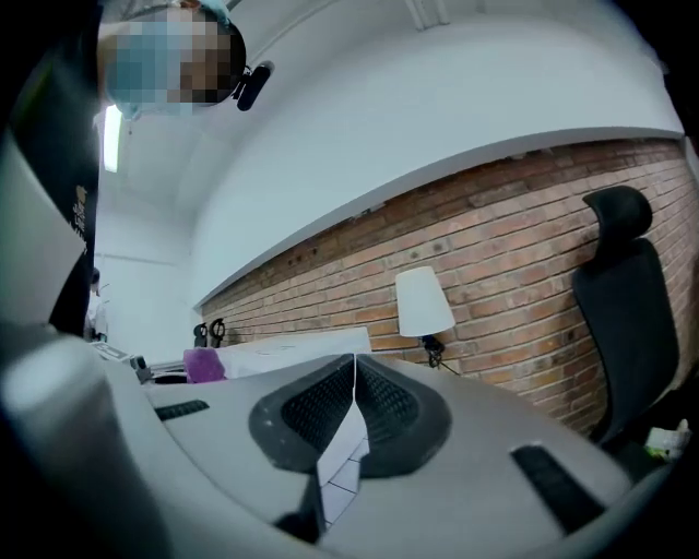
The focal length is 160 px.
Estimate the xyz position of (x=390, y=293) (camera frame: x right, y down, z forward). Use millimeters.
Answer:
(136, 73, 608)

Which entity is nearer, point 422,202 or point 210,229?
point 422,202

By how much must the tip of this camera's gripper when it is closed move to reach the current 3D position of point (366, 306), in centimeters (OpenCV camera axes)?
(5.6, 7.7, 54.6)

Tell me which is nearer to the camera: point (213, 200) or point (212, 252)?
point (212, 252)

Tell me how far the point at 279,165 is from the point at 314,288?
767mm

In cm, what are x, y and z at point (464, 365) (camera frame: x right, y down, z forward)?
(37.0, 30.7, 45.1)

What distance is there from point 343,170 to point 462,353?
79.0 cm

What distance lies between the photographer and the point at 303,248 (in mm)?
858

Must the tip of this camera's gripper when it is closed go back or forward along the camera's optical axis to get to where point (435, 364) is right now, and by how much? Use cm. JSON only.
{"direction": "forward", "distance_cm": 30.9}

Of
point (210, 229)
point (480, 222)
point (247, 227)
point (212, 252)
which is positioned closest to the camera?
point (480, 222)

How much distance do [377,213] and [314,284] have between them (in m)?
0.45

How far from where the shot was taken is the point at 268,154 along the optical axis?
93.8 cm

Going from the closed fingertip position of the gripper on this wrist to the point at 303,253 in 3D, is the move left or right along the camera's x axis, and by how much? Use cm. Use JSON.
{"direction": "left", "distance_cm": 26.5}

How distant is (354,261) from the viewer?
0.70 meters

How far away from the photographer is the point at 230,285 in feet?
4.41

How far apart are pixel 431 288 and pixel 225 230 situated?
1.56m

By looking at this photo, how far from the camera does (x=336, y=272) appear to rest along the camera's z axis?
0.74 metres

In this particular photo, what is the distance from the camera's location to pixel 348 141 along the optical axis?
590 mm

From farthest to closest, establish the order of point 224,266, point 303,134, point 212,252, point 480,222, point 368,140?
point 212,252, point 224,266, point 303,134, point 368,140, point 480,222

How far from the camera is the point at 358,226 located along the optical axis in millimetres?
699

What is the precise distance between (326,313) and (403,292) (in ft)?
1.41

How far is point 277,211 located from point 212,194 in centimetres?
187.0

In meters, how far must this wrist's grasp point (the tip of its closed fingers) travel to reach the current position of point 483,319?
0.55

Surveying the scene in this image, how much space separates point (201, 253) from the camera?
1.61 metres

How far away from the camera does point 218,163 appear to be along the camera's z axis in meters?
1.49

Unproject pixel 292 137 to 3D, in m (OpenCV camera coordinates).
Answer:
(-0.384, -0.847, 0.815)
